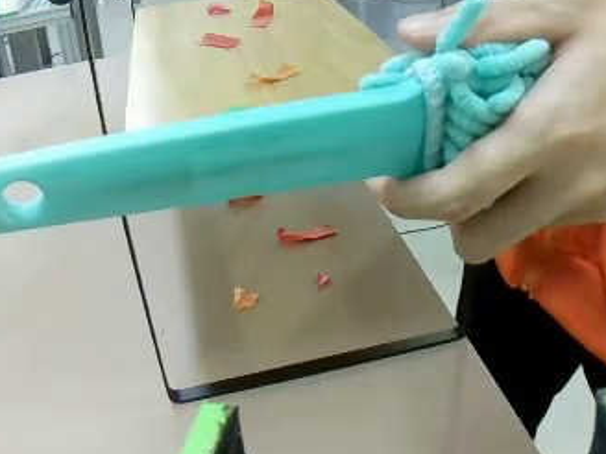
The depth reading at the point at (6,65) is 218.9 cm.
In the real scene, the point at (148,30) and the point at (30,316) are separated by 27.7 cm, point to point.
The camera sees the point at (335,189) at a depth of 64.7 cm.
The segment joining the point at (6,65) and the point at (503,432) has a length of 227.2 cm.
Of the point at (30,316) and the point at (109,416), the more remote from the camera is the point at (30,316).
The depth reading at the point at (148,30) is 59.3 cm.
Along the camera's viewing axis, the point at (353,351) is 44.4 cm out.
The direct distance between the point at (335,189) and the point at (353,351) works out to 23.6 cm.
